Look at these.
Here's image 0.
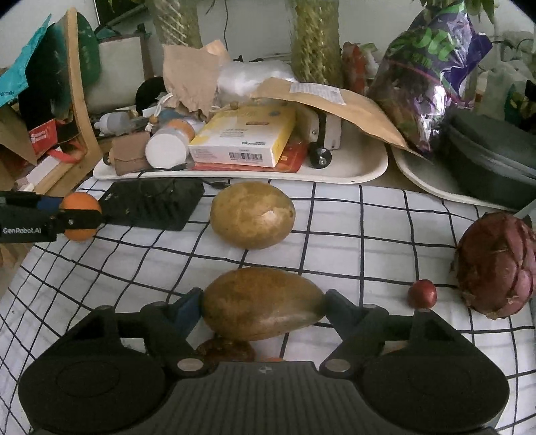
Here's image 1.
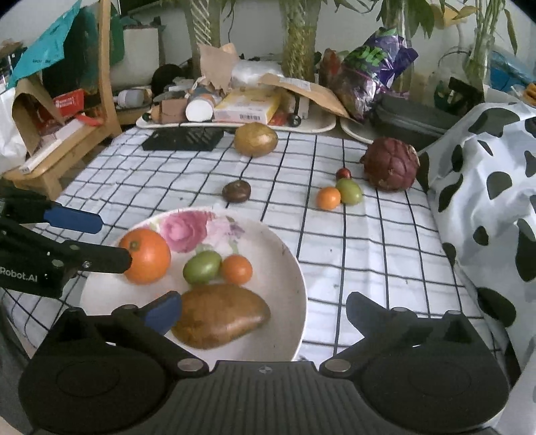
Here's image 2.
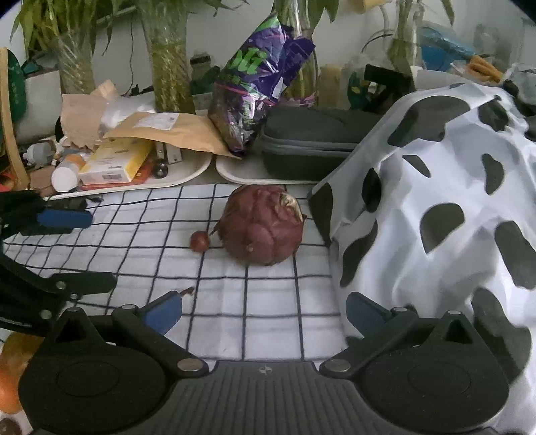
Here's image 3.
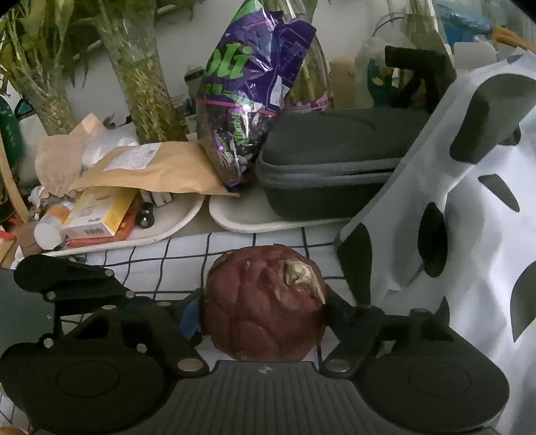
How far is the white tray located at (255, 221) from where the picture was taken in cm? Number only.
24.1

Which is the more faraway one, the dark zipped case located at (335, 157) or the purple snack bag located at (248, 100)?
purple snack bag

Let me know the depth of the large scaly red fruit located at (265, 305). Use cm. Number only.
11.4

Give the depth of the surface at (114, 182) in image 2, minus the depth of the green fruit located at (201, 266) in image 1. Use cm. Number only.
12.8

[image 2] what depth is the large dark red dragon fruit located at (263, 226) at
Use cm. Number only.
20.1

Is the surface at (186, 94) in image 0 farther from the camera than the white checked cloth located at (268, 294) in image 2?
Yes

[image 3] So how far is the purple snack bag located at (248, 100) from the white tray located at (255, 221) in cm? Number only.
12.5

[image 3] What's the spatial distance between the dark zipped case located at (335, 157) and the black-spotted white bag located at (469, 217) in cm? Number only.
10.9

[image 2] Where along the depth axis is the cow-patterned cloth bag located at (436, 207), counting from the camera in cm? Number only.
17.6

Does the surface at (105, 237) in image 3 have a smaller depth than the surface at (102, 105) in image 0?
Yes

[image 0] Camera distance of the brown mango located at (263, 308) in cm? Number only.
11.6

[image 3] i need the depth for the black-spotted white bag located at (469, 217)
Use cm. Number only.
9.6

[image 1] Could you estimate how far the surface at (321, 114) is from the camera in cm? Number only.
46.0

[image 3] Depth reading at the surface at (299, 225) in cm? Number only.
22.2

